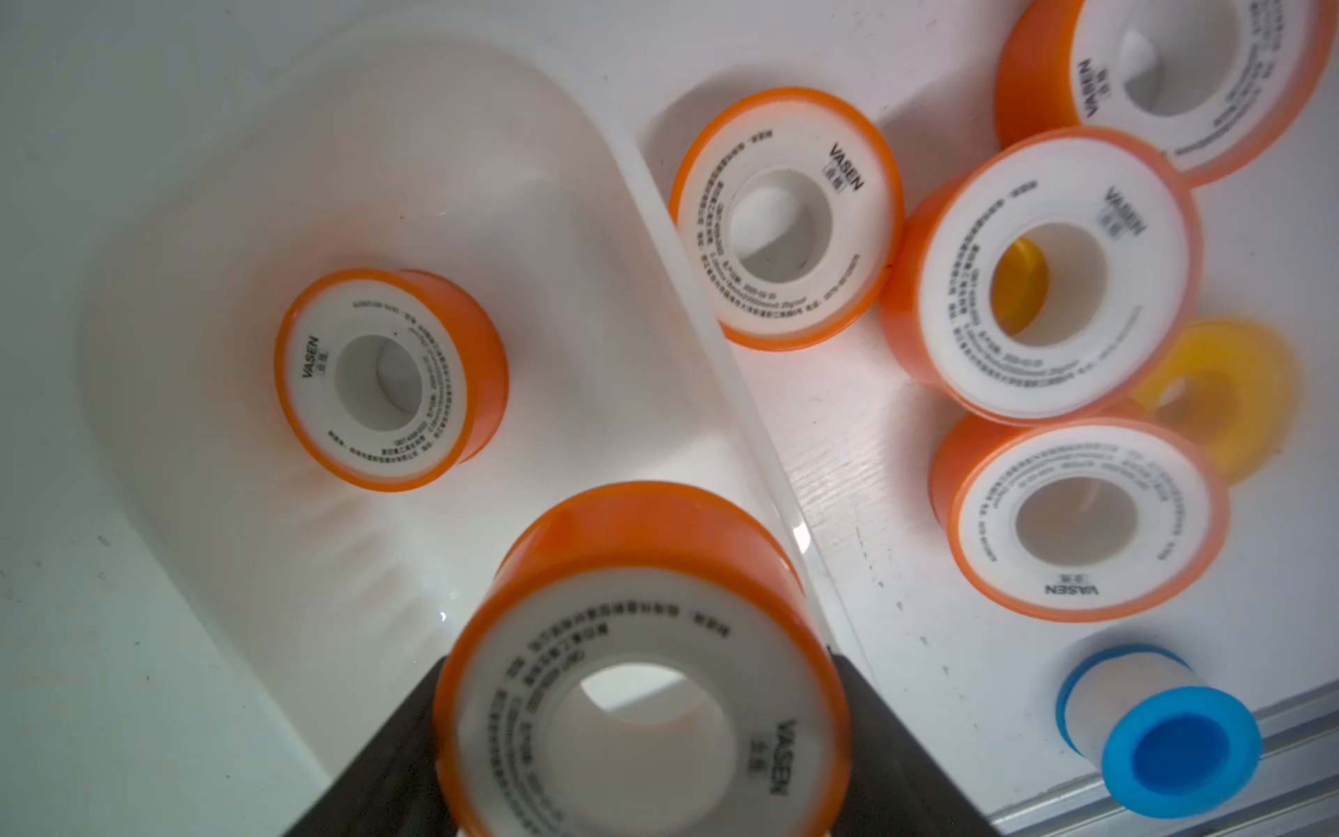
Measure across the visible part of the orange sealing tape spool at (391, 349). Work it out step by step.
True size ≈ 6.8 cm
Edge pixels: (391, 272), (391, 491)
Size in the image = 491 − 272 = 219 px
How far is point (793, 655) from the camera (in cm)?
6.3
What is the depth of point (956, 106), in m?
0.15
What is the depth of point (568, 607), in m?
0.06
